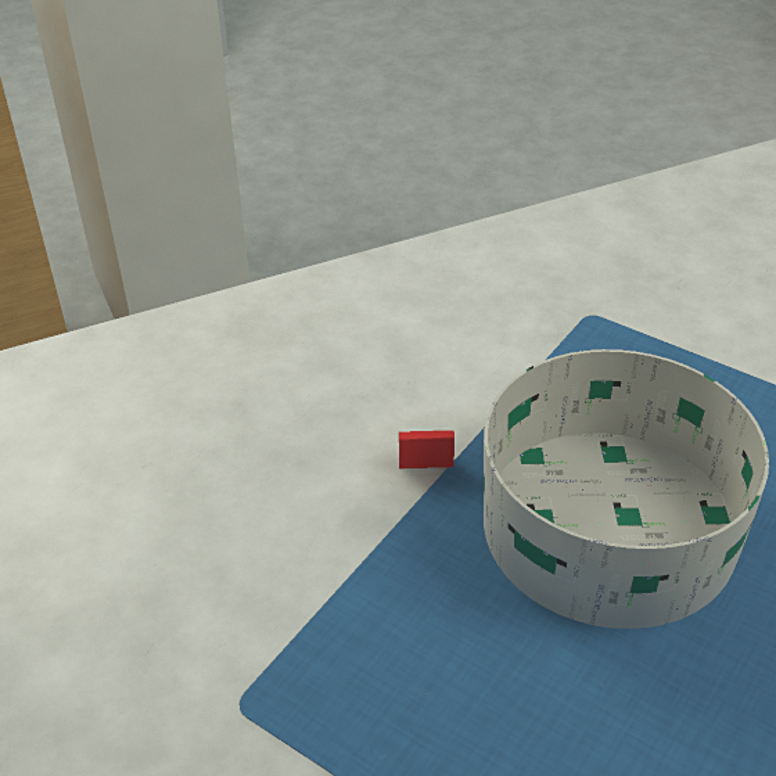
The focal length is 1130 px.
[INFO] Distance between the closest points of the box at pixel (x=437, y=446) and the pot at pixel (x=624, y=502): 43mm
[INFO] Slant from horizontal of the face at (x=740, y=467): 88 deg
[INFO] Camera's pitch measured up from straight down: 48 deg
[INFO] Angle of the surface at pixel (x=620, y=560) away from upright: 1 deg
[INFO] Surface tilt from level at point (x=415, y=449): 90 deg
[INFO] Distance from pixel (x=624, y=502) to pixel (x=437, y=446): 191mm
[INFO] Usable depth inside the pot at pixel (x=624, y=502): 108mm
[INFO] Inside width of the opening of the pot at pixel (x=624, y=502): 246mm
